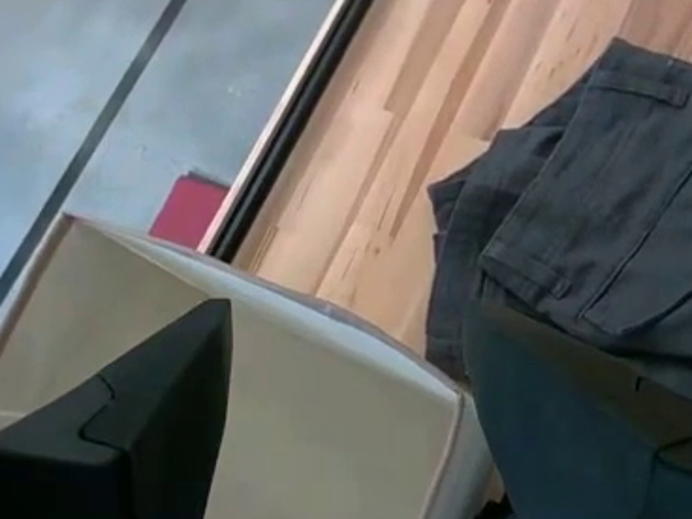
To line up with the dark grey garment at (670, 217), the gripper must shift right.
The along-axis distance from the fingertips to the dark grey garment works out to 0.268 m.
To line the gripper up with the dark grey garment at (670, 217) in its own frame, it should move 0.224 m to the right and 0.072 m down.
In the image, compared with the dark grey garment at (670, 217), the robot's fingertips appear lower.
